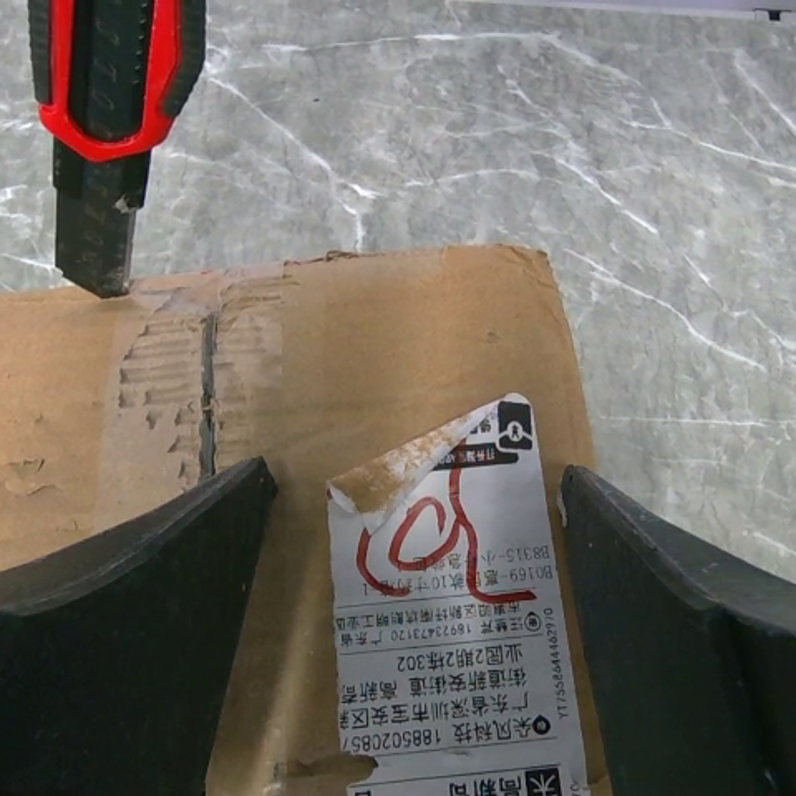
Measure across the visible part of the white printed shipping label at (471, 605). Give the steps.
True size: about 4.9 cm
Edge pixels: (334, 625), (559, 593)
Size in the image = sqrt((559 - 334)^2 + (625 - 593)^2) = 227 px
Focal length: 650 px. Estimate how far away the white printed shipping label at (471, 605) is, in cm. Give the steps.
Depth = focal length * true size / size in the image = 650 * 4.9 / 227 = 14.0 cm
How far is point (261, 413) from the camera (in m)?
0.158
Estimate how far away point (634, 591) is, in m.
0.094
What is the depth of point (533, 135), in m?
0.428
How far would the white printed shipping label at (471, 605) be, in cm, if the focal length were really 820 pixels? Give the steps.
Depth = focal length * true size / size in the image = 820 * 4.9 / 227 = 17.7 cm
